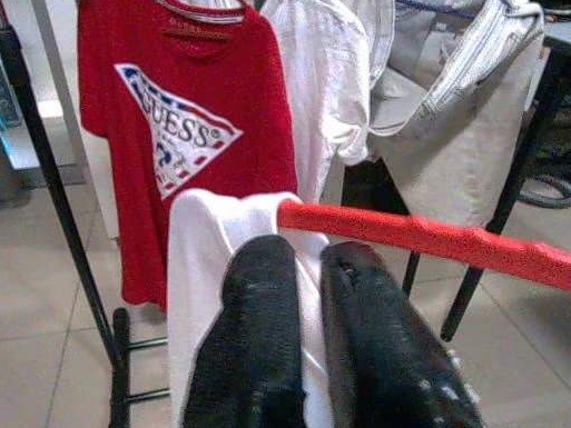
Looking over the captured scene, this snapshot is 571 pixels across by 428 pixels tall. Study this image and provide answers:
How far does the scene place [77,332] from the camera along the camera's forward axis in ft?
3.49

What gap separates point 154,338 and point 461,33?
34.99 inches

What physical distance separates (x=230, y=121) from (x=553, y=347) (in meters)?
0.93

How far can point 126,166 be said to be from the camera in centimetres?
74.9

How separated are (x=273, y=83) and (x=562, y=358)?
934 mm

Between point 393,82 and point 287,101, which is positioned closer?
point 287,101

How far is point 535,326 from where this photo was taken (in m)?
1.10

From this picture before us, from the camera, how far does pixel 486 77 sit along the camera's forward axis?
709mm

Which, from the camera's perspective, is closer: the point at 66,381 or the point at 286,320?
the point at 286,320

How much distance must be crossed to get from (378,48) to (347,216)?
24.87 inches

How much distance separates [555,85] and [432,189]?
0.786 feet

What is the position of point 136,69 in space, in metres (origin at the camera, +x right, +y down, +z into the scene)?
(-0.217, -0.210, 0.657)

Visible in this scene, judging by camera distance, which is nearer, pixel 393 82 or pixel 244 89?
pixel 244 89

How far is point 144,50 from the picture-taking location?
62.9cm

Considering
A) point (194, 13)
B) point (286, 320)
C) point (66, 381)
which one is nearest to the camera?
point (286, 320)

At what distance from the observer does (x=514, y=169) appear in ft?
2.71

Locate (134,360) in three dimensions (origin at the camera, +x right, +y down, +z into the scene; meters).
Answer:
(-0.342, 0.333, 1.003)

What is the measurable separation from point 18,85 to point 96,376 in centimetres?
65.8

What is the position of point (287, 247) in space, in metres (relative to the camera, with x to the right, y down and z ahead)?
(0.000, 0.006, 0.084)

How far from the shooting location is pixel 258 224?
109mm

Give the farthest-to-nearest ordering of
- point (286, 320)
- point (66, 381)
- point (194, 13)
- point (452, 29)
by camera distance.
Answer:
point (66, 381) > point (452, 29) > point (194, 13) > point (286, 320)

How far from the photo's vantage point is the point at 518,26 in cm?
62.7

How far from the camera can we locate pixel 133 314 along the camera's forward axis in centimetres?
112.2
